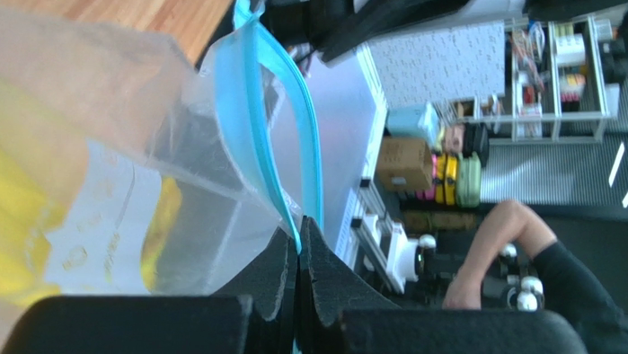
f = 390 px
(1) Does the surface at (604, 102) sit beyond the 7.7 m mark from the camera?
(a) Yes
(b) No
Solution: (b) No
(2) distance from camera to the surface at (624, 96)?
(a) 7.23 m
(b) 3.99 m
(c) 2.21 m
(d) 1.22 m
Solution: (b) 3.99 m
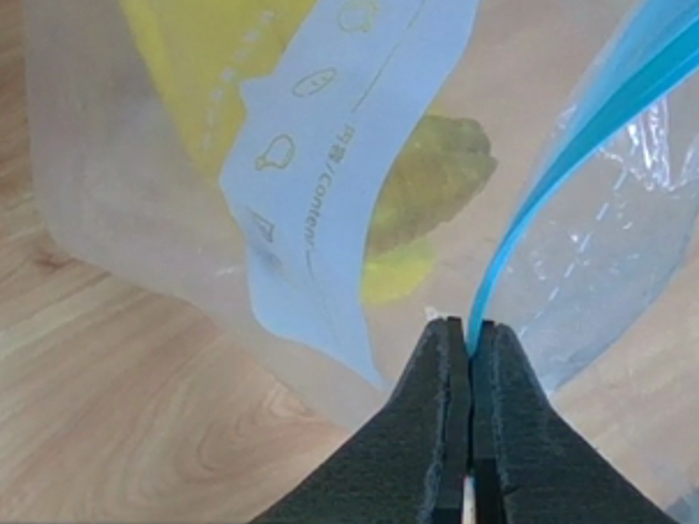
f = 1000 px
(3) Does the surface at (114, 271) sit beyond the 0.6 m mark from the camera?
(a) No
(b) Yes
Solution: (a) No
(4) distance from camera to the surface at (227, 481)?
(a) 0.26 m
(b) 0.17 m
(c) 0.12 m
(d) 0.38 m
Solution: (d) 0.38 m
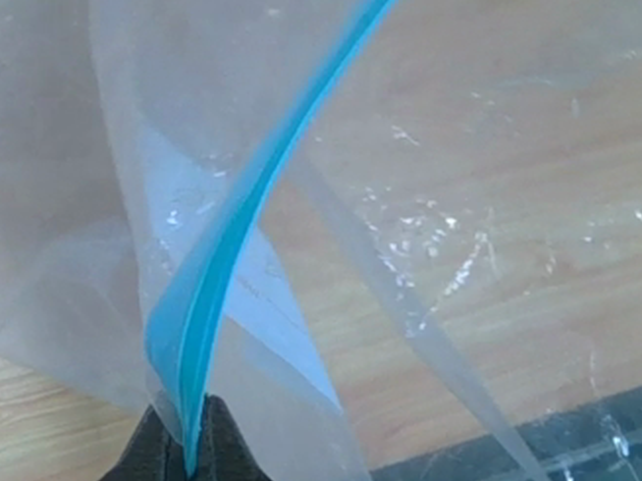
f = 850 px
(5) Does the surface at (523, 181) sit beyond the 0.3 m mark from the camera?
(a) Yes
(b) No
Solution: (a) Yes
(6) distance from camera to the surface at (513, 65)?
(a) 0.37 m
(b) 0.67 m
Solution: (a) 0.37 m
